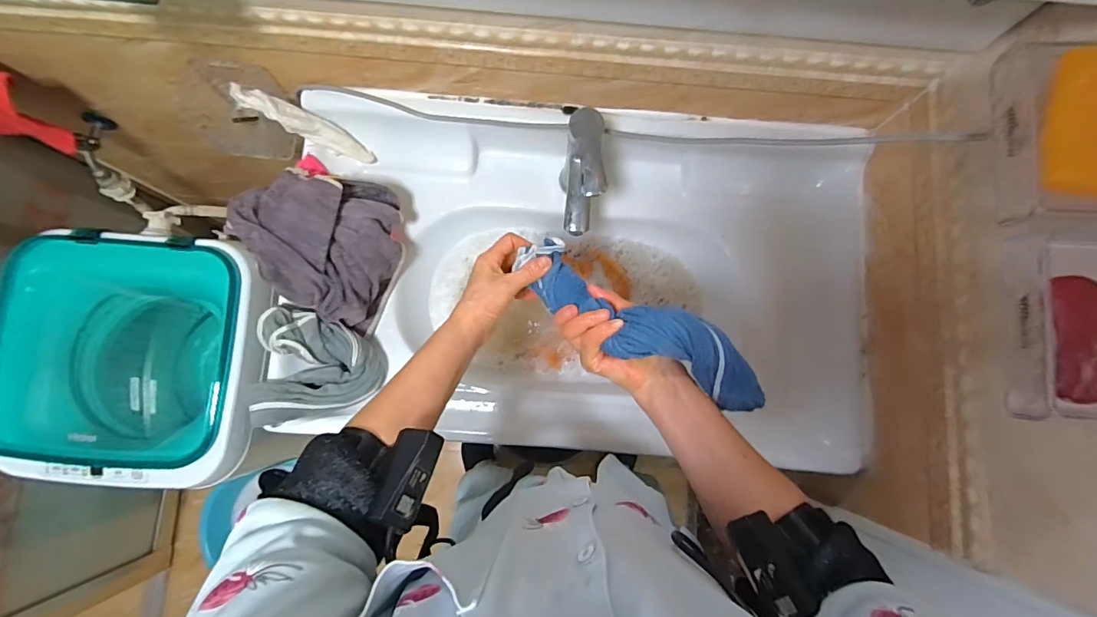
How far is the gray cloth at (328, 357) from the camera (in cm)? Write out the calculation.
Edges: (251, 386), (381, 385)
Real size ≈ 17.5 cm
Size in the image = √((381 − 251)² + (386 − 385)²) = 130 px
Focal length ≈ 480 px
Distance = focal length × real size ÷ size in the image = 480 × 17.5 ÷ 130 = 64.6 cm
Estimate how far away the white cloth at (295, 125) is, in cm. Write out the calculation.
Edges: (228, 87), (376, 160)
Real size ≈ 23.3 cm
Size in the image = √((376 − 228)² + (160 − 87)²) = 165 px
Distance = focal length × real size ÷ size in the image = 480 × 23.3 ÷ 165 = 67.8 cm
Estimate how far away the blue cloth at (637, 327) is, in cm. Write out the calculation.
Edges: (515, 259), (764, 398)
Real size ≈ 27.1 cm
Size in the image = √((764 − 515)² + (398 − 259)²) = 285 px
Distance = focal length × real size ÷ size in the image = 480 × 27.1 ÷ 285 = 45.6 cm
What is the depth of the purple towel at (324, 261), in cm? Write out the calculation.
Edges: (225, 224), (402, 224)
Real size ≈ 24.0 cm
Size in the image = 402 − 225 = 177 px
Distance = focal length × real size ÷ size in the image = 480 × 24.0 ÷ 177 = 65.1 cm
